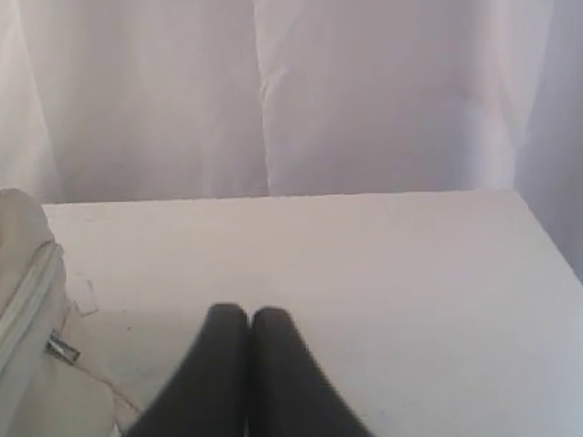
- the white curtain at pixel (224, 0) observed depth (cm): 70.6
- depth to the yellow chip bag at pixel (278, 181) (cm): can't see any yellow chip bag
